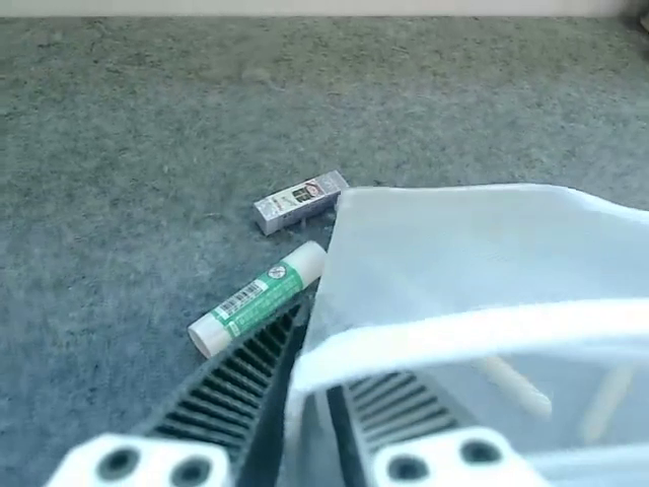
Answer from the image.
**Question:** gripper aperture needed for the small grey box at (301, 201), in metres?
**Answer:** 0.020 metres

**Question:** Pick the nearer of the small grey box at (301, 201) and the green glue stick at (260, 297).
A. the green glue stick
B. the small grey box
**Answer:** A

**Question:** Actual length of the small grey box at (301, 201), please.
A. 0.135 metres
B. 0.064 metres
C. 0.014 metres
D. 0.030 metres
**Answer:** B

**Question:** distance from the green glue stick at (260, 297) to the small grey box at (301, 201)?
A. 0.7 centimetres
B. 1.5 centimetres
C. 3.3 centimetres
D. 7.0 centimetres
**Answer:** D

